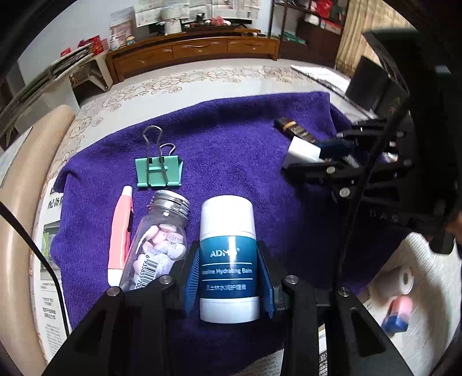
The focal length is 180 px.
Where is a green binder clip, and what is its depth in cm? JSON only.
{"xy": [154, 171], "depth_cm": 14.3}
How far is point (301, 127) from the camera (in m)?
0.185
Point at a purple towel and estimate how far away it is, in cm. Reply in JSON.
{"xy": [230, 146], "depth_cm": 17.6}
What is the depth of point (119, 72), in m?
1.177
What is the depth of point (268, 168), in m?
0.163
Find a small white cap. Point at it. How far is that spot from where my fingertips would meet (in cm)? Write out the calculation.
Where the fingertips would meet: pixel (227, 247), depth ≈ 13.1 cm
Small white cap: pixel (225, 216), depth ≈ 10.3 cm
Ahead = object depth − fingertip depth = 10.3 − 13.1 = -2.8 cm
Right of the fingertips ≈ -0.1 cm
Down from the fingertips ≈ -2.6 cm
Total distance = √(ahead² + right² + down²) = √((-2.8)² + (-0.1)² + (-2.6)²) = 3.8 cm
